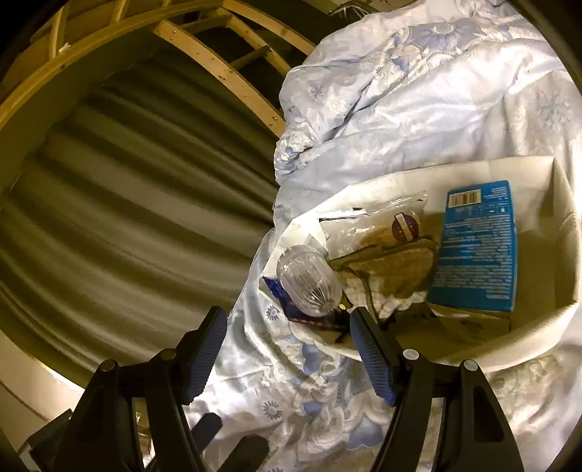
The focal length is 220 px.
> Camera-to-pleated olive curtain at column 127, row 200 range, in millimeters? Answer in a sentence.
Relative to the camera, the pleated olive curtain at column 127, row 200 sits at a depth of 891 mm.
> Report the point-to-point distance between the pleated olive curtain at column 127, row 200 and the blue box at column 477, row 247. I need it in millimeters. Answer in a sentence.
The segment joining the pleated olive curtain at column 127, row 200 and the blue box at column 477, row 247 has a length of 1247 mm.
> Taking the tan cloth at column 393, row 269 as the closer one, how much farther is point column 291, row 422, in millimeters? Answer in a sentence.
The depth gap between the tan cloth at column 393, row 269 and the farther point column 291, row 422 is 67 mm.
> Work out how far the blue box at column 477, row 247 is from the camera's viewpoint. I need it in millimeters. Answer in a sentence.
Seen from the camera, the blue box at column 477, row 247 lies at a depth of 100 mm.
